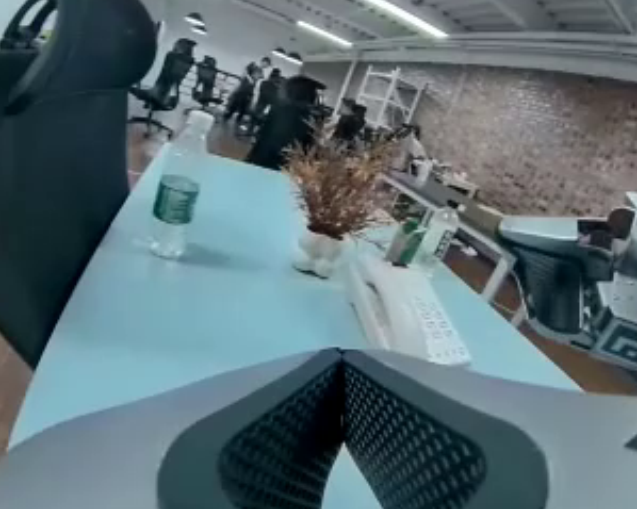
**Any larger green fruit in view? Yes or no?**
No

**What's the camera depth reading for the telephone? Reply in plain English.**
The depth of the telephone is 502 mm.

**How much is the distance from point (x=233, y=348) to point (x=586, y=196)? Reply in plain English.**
A string stretched from point (x=233, y=348) to point (x=586, y=196) would measure 3739 mm.

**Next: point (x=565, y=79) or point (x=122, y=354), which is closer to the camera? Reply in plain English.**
Of point (x=565, y=79) and point (x=122, y=354), the one in front from the camera's view is point (x=122, y=354).

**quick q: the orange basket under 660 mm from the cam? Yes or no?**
I can't spot any orange basket.

